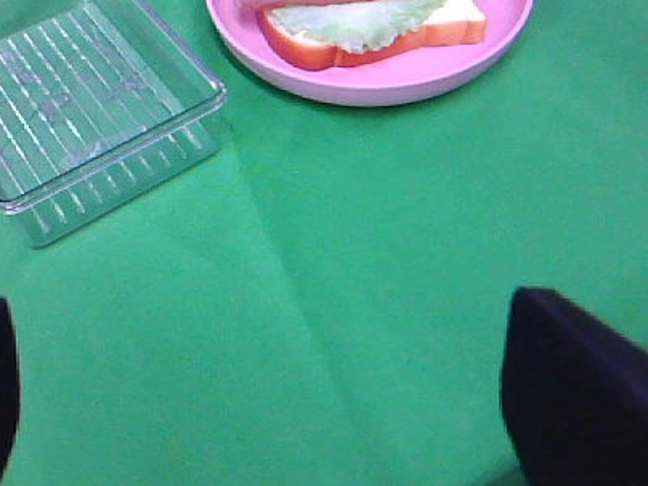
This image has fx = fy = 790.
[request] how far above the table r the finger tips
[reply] Around 24.6 centimetres
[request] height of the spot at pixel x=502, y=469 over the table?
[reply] Around 0.0 centimetres
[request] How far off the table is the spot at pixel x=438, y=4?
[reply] Around 2.6 centimetres
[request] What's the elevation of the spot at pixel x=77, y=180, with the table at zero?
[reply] Around 4.2 centimetres
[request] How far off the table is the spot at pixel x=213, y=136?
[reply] Around 1.7 centimetres
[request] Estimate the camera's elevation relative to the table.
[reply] Around 35.8 centimetres
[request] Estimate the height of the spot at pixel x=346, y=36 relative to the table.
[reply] Around 2.5 centimetres
